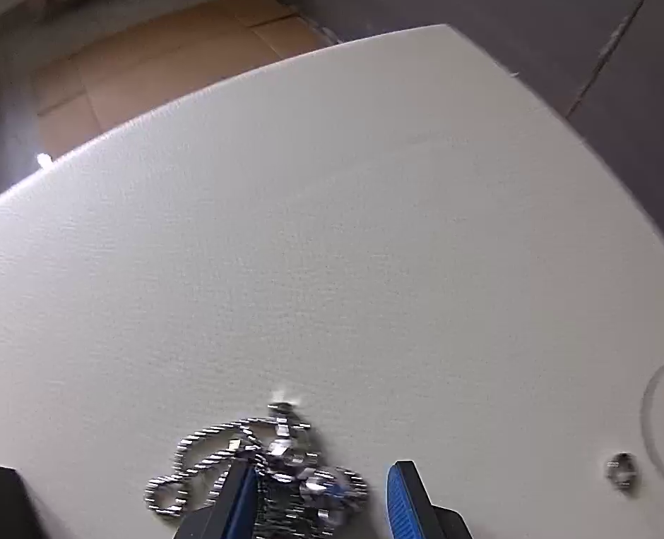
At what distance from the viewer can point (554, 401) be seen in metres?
0.135

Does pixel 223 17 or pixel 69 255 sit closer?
pixel 69 255

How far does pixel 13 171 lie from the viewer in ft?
2.365

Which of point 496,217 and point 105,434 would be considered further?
point 496,217

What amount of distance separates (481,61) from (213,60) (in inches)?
32.71

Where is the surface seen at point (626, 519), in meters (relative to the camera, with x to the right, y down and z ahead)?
(0.113, 0.085, 0.114)

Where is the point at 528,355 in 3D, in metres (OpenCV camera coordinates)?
(0.070, 0.028, 0.142)

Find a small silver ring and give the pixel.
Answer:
(621, 470)

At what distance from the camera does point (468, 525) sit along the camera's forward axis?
11.4cm

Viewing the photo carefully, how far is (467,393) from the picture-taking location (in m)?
0.134

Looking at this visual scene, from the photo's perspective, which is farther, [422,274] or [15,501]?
[422,274]

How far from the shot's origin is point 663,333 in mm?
151

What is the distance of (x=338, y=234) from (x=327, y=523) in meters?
0.098

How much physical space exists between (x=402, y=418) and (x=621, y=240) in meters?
0.136

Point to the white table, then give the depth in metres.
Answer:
(316, 238), 0.156 metres

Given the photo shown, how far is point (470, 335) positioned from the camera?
5.66 inches

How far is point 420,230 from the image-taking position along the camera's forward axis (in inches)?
6.38

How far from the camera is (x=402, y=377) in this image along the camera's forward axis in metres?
0.135

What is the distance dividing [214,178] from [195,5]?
3.866 ft
